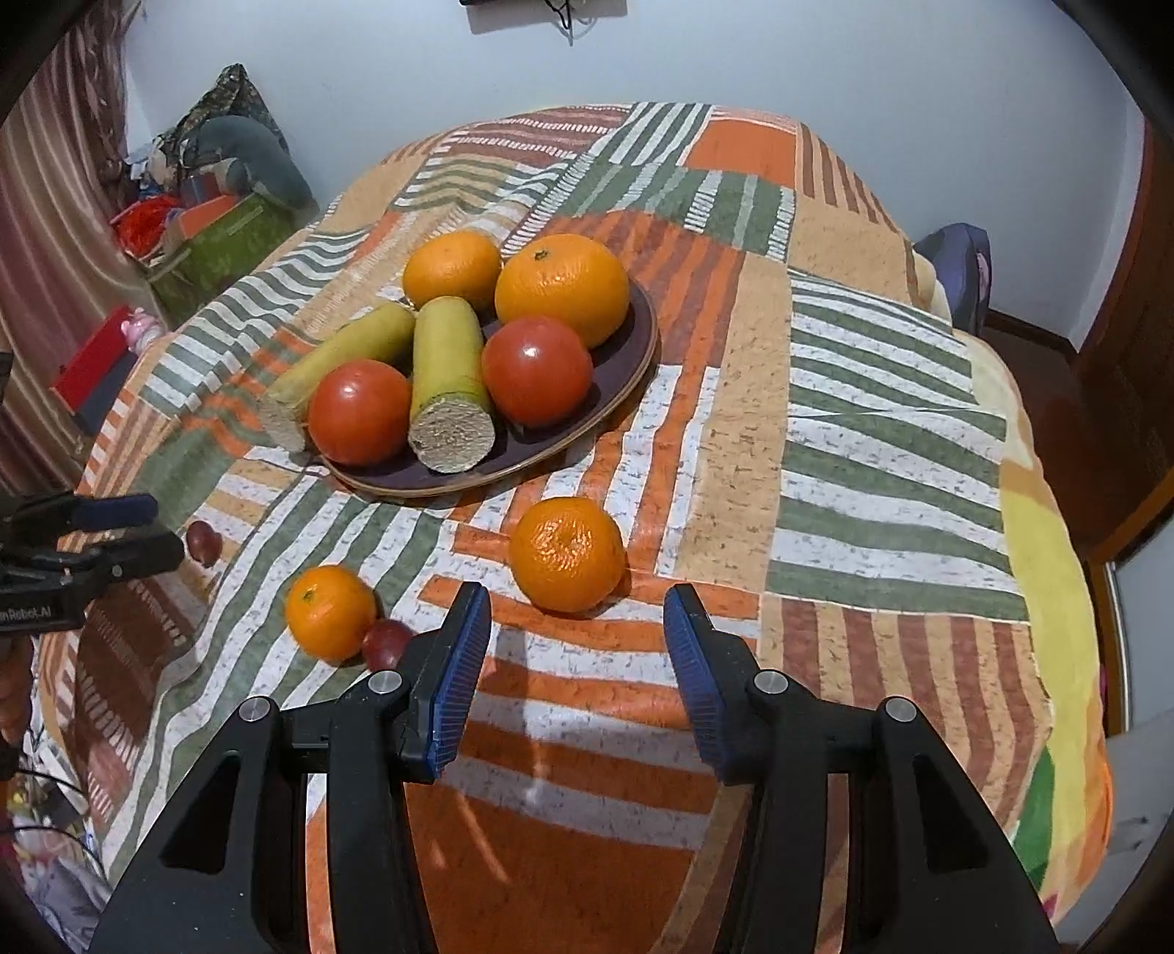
**Question:** Check whether the loose mandarin measures more than 74 millimeters from side to side.
**Answer:** no

**Question:** Between the green box and the loose mandarin, which is further from where the shot was taken?
**Answer:** green box

**Question:** Estimate the distance between the camera and the dark plate. In millimetres, please. Number only.
**Answer:** 197

